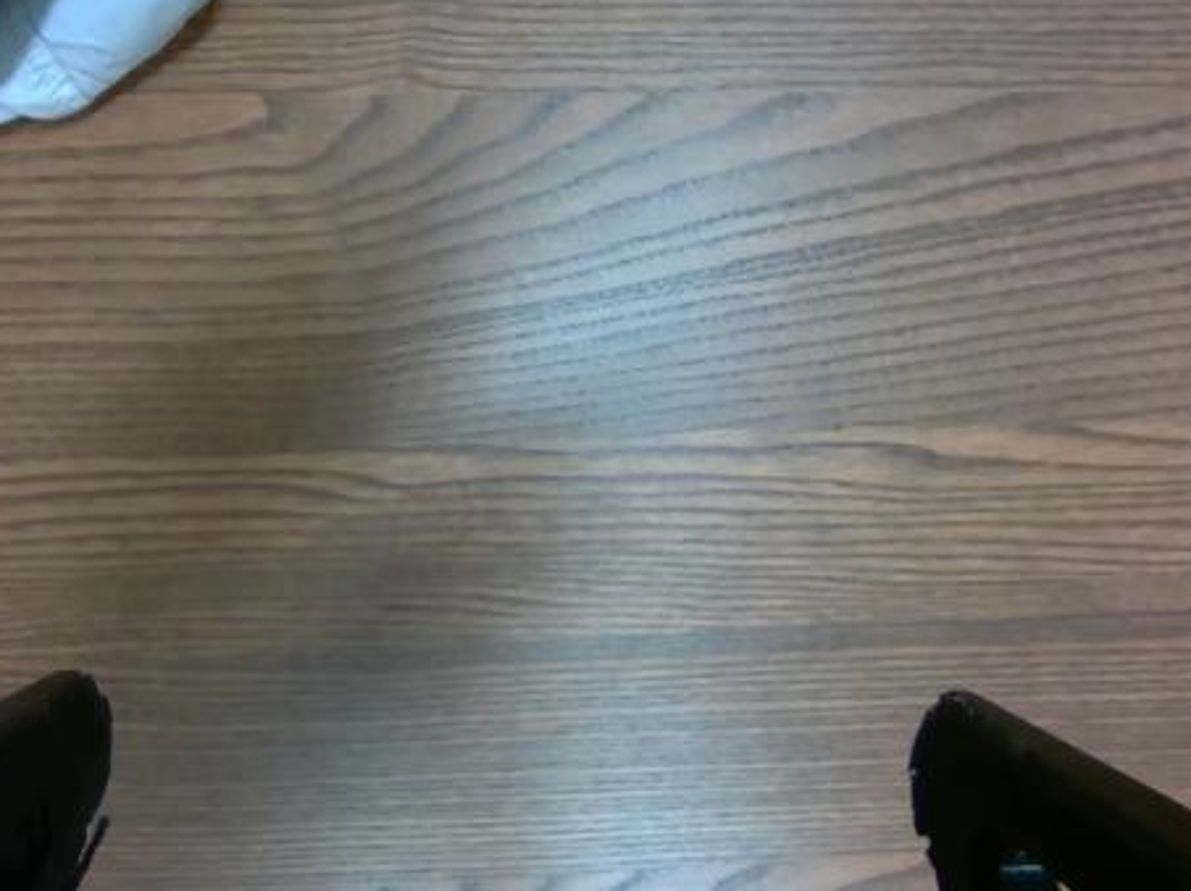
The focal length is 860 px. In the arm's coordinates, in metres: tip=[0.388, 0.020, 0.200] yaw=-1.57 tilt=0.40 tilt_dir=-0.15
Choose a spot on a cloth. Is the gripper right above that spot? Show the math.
Cloth: at (98, 1)
Where the gripper would land: (476, 479)
Offset right in the image ≈ -0.111 m
Offset up in the image ≈ 0.145 m
Image right, in the arm's axes = (cos(yaw), sin(yaw)) = (cos(-1.57), sin(-1.57)) = (0.001, -1.000)
Image up, in the arm's axes = (-sin(yaw), cos(yaw)) = (1.000, 0.001)
Move = offset right * image right + offset up * image up = -0.111 * (0.001, -1.000) + 0.145 * (1.000, 0.001) = (0.145, 0.111) m
New position = tip + move = (0.388, 0.020) + (0.145, 0.111) = (0.533, 0.131) m
Distance to move = sqrt(0.145^2 + 0.111^2) = 0.183 m
Lined up (within 0.02 m)? 0.183 >= 0.02, so no
